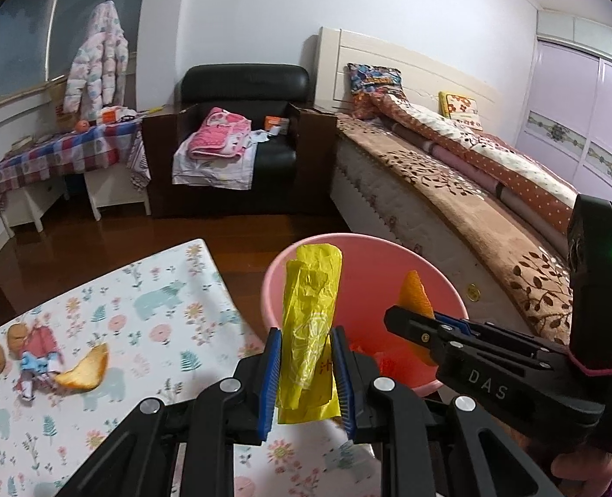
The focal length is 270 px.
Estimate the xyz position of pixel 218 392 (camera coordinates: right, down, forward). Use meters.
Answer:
(-0.027, 0.044, 0.071)

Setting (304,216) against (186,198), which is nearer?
(186,198)

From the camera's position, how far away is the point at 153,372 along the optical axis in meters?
0.198

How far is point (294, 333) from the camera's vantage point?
0.379ft

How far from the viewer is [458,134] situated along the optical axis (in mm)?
812

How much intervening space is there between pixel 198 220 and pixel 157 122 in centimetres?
54.2

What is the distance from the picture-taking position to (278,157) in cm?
118.1

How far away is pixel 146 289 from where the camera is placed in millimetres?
272

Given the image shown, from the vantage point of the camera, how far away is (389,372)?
365 millimetres

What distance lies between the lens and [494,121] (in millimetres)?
1818

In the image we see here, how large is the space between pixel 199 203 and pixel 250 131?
45.0cm

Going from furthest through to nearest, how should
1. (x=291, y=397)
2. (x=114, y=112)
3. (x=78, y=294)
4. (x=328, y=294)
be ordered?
(x=114, y=112), (x=78, y=294), (x=328, y=294), (x=291, y=397)

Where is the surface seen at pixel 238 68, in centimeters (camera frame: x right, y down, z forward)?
(-41.6, -112.7, 135.4)

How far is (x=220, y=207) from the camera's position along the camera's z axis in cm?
127.4

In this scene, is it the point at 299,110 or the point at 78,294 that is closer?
the point at 78,294

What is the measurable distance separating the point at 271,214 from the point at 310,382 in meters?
1.298

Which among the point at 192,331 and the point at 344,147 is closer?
the point at 192,331

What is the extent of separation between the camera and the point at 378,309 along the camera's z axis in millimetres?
381

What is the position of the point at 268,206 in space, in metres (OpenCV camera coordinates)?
(-0.185, -0.210, 1.320)

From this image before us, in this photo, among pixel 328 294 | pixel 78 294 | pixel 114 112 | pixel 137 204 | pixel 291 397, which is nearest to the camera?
pixel 291 397

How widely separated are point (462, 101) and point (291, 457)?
2.296 metres

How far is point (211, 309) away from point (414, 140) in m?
1.120

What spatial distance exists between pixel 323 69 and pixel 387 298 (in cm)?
165.3
